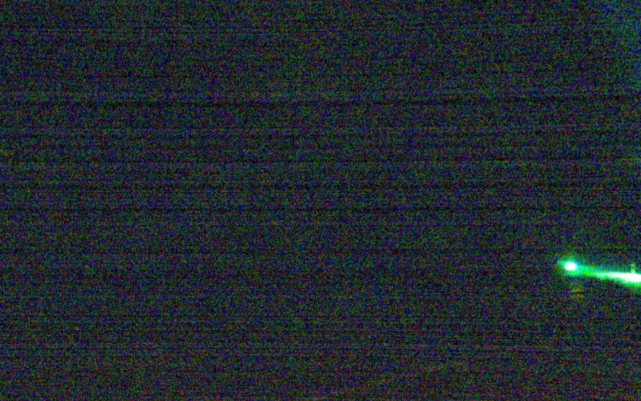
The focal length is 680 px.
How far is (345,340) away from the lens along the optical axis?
36.0 feet

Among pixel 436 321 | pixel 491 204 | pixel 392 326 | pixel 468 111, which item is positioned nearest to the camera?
pixel 392 326

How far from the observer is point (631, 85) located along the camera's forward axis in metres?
32.3

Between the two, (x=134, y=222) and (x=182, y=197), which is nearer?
(x=134, y=222)

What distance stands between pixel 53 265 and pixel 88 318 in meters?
1.00

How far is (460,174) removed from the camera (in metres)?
18.7

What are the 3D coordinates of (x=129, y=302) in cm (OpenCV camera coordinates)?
(-295, 151, 1020)

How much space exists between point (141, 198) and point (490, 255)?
14559 millimetres

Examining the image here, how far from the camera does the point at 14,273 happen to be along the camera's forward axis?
899 centimetres

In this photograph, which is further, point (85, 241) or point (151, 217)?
point (151, 217)

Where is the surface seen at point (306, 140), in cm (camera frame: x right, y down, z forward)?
(-33, -120, 1462)

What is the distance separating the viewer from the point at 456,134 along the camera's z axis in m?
18.0

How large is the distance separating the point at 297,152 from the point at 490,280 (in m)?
10.8

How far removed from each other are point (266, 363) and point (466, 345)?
15.7 ft

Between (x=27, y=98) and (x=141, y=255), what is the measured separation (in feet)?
10.2

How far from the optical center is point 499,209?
81.4 feet

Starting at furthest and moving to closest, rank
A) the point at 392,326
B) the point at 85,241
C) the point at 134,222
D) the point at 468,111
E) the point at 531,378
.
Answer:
1. the point at 468,111
2. the point at 392,326
3. the point at 134,222
4. the point at 85,241
5. the point at 531,378

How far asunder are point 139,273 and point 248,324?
6.67 feet

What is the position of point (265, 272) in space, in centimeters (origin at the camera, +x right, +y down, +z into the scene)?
(-108, 134, 1320)

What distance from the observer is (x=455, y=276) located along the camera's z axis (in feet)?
69.1

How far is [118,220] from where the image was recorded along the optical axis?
10815 mm

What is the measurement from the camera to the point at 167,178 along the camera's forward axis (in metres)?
13.1

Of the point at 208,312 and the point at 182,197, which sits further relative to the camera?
the point at 182,197
